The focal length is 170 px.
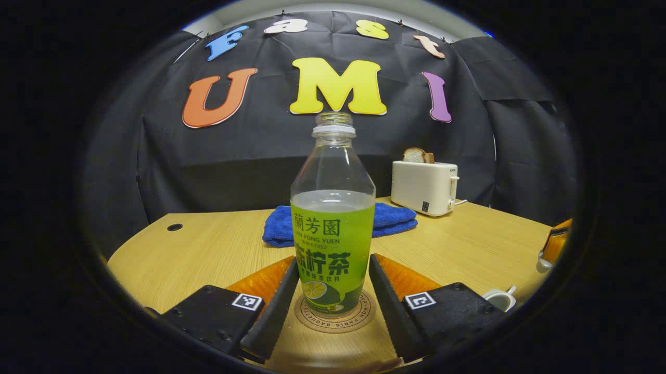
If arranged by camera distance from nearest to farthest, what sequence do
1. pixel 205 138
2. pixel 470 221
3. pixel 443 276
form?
pixel 443 276 → pixel 470 221 → pixel 205 138

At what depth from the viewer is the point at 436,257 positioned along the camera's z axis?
8.89 inches

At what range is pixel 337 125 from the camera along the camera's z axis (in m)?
0.11

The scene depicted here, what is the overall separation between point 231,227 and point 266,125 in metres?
0.39

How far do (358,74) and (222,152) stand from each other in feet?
2.11

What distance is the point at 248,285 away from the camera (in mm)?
85

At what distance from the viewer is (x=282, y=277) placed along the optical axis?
4.07 inches

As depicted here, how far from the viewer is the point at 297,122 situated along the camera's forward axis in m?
0.52

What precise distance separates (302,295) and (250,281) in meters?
0.10

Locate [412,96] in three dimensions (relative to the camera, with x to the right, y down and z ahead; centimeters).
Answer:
(36.5, -49.3, 58.3)

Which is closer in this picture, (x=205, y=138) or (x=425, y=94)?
(x=205, y=138)

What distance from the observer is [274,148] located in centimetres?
51.1

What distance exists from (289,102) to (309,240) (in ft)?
1.90

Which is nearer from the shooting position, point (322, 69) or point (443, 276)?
point (443, 276)

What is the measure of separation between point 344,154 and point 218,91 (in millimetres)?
695

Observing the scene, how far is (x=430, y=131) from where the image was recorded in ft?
2.02

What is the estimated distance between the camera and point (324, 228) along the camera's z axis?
3.93 inches

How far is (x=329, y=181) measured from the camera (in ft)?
0.34

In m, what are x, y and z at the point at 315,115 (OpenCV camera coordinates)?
(-0.062, -0.302, 0.530)

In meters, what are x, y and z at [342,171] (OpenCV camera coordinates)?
(0.006, -0.014, 0.106)

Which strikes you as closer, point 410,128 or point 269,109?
point 269,109

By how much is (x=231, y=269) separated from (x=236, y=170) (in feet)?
1.30

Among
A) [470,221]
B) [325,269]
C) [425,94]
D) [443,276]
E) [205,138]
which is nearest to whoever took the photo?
[325,269]
